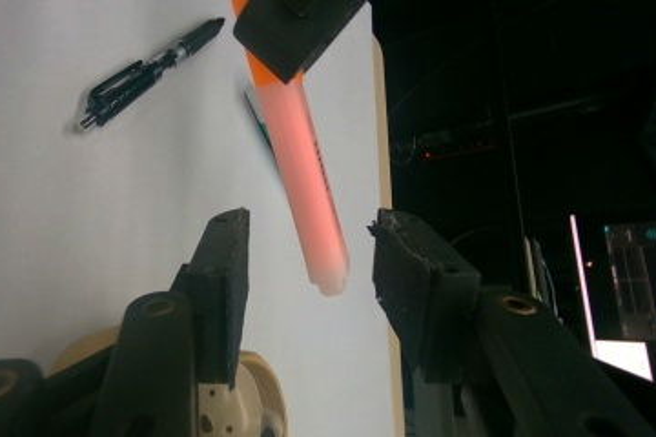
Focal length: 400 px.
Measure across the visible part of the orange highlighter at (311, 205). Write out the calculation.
Real size ≈ 7.9 cm
Edge pixels: (277, 79), (336, 293)
Apparent size = √((336 - 277)² + (293 - 79)²) = 222 px
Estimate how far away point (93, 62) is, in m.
0.20
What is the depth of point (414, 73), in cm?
136.0
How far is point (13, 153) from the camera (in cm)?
16.2
